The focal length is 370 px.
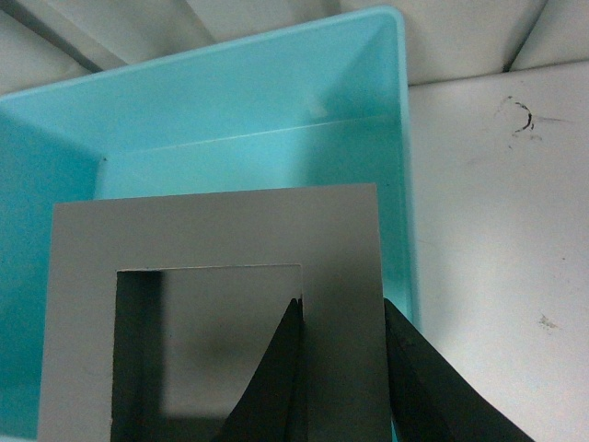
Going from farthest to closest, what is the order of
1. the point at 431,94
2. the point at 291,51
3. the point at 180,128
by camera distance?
the point at 180,128 → the point at 431,94 → the point at 291,51

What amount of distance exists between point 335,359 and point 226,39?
218 millimetres

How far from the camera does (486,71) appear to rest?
27.6cm

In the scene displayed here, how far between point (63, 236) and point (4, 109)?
0.279m

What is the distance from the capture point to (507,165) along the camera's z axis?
10.12 inches

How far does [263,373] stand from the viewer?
7.2 centimetres

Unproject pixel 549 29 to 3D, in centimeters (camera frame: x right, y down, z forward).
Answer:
(15.6, -12.1, 22.3)

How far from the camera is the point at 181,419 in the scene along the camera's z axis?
0.103 metres

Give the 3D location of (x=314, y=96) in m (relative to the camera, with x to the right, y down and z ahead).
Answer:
(0.014, -0.096, 0.271)

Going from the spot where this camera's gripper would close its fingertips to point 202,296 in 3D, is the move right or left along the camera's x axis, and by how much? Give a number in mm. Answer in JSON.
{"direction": "left", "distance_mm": 35}

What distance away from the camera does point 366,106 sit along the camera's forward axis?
0.280 metres

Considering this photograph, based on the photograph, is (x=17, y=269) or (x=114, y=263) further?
(x=17, y=269)

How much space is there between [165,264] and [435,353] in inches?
2.65

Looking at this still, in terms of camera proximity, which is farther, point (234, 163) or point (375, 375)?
point (234, 163)

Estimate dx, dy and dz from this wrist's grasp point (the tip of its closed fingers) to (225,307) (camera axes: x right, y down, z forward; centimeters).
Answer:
(-2.8, 0.1, 0.6)

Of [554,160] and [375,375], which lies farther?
[554,160]

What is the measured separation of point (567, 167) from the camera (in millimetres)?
245

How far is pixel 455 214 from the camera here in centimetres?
26.1

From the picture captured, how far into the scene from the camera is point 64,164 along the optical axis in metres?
0.343

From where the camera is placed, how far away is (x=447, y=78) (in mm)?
283

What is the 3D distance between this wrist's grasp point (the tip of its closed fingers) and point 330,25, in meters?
0.171

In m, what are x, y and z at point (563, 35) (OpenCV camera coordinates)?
(0.169, -0.120, 0.229)

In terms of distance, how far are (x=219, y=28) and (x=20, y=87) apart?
18.1 cm

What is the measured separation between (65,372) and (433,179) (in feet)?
0.821

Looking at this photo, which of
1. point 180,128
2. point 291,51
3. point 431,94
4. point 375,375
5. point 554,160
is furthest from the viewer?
point 180,128

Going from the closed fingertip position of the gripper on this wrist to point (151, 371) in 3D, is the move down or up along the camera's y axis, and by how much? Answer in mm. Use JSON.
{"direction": "down", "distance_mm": 20}

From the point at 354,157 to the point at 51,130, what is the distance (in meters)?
0.268
